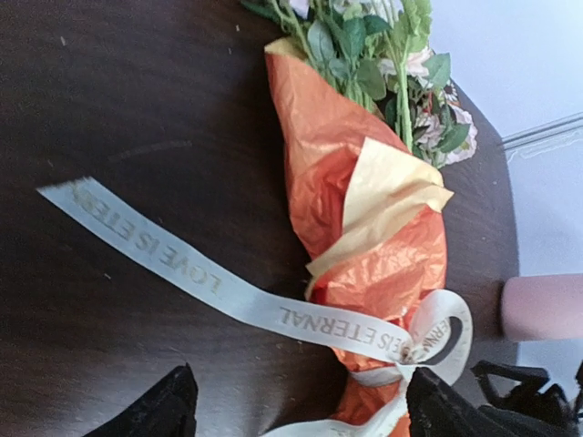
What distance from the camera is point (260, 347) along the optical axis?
0.192 metres

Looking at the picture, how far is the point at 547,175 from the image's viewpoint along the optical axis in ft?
1.970

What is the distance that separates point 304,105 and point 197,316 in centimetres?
14.0

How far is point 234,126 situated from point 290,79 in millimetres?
63

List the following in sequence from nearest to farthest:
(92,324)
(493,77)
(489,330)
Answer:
(92,324) → (489,330) → (493,77)

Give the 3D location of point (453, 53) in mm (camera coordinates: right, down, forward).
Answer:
(283, -320, 454)

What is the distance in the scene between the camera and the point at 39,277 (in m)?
0.121

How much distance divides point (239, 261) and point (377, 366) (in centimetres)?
11.5

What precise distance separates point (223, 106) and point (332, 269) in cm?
13.6

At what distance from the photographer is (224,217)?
0.635 ft

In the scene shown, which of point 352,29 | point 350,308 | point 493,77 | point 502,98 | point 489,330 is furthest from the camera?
point 502,98

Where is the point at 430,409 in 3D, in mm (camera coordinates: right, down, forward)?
(38, 54, 74)

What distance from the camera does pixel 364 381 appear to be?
7.34 inches

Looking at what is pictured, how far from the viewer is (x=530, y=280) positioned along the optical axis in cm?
43.3

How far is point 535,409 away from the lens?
7.59 inches

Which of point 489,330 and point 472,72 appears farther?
point 472,72

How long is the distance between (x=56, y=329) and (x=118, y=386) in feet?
0.153

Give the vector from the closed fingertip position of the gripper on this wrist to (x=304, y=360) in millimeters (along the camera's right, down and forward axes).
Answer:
(3, 44, 117)

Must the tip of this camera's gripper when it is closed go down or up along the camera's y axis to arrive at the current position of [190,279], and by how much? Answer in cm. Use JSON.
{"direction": "up", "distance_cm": 2.2}

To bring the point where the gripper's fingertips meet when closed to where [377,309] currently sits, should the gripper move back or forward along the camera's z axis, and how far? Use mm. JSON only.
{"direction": "forward", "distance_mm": 88}

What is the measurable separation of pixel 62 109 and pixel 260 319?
0.607ft

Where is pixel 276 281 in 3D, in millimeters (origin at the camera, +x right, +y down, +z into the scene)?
(-16, 37, 208)

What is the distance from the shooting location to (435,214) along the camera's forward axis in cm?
19.8

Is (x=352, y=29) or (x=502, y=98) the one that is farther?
(x=502, y=98)

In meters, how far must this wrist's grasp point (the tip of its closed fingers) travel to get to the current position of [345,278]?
0.098

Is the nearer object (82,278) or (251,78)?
(82,278)

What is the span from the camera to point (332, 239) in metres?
0.201
